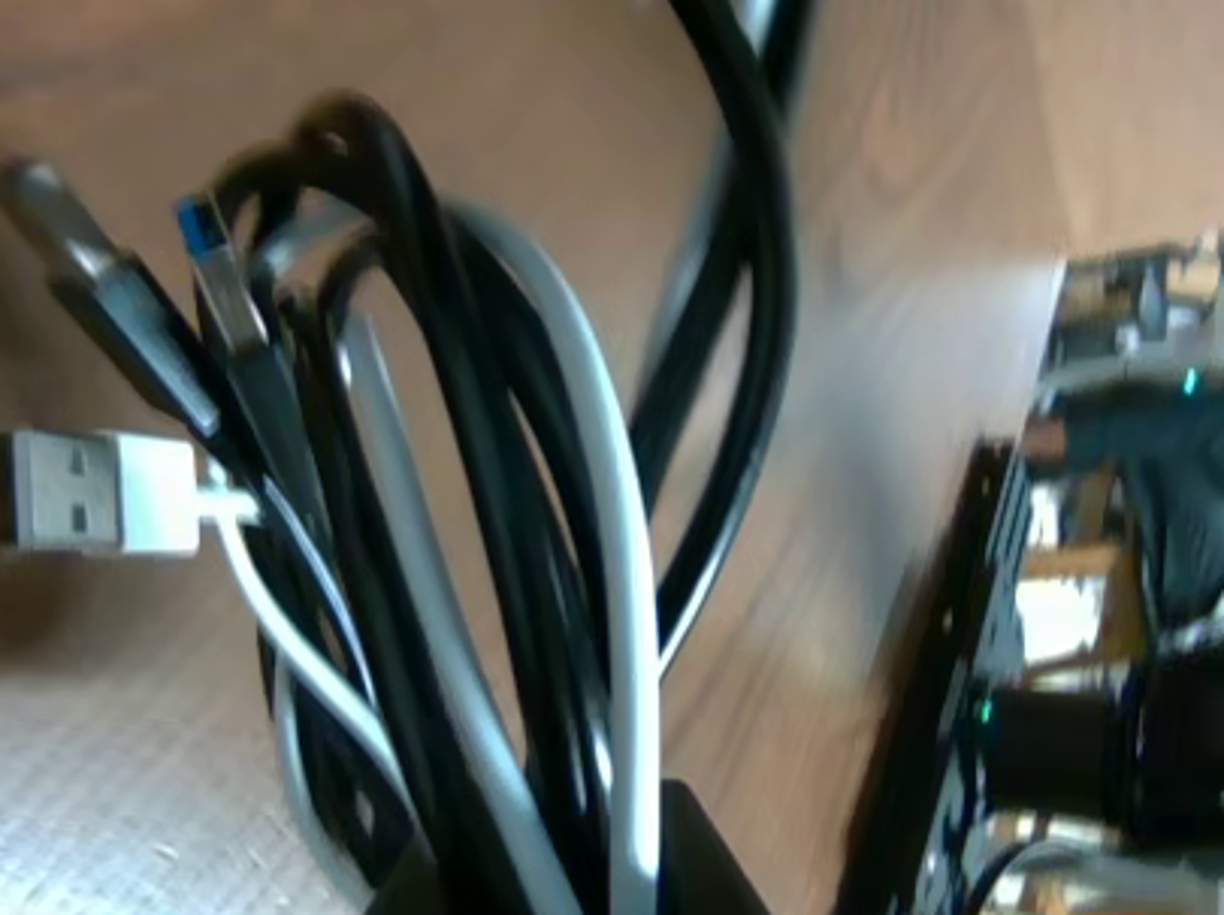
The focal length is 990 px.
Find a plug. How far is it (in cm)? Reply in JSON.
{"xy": [98, 493], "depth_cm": 12.5}
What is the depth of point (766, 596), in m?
0.367
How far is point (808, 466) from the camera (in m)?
0.401
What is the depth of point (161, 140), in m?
0.181
